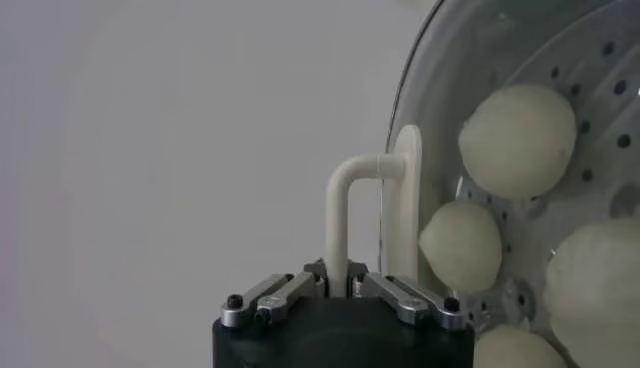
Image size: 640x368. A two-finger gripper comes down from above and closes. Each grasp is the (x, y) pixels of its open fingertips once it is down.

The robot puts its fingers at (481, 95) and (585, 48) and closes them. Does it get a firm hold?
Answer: No

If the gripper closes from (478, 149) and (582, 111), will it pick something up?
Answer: Yes

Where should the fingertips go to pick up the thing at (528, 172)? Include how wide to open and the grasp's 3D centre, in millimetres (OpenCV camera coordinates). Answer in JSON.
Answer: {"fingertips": [[500, 199], [539, 75]], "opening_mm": 87, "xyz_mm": [135, -30, 224]}

